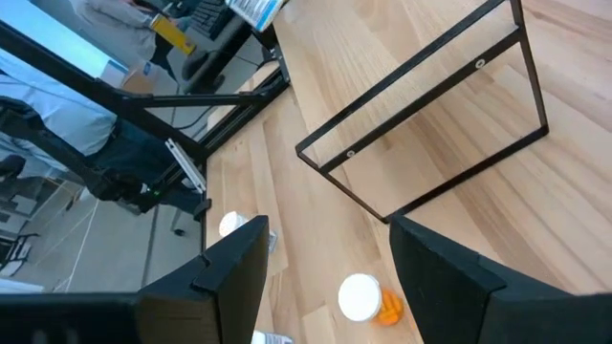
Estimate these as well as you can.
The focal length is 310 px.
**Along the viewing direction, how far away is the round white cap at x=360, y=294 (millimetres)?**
I'd estimate 302 millimetres.

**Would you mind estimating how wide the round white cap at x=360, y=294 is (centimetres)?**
I'd say 4.4 centimetres.

